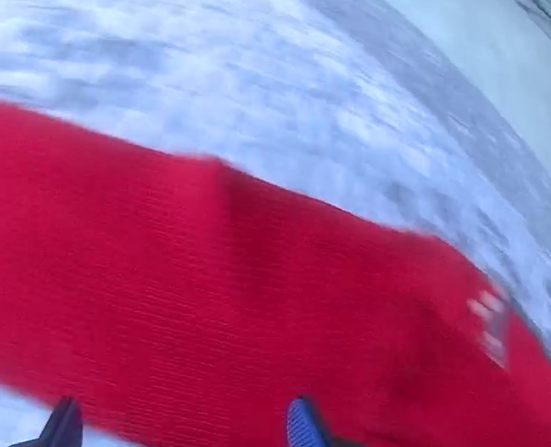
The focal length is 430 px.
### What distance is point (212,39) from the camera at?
Approximately 26 cm.

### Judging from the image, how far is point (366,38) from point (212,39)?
Roughly 18 cm.

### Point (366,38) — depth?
It's about 38 cm away.

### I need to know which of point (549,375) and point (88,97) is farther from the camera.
Point (549,375).

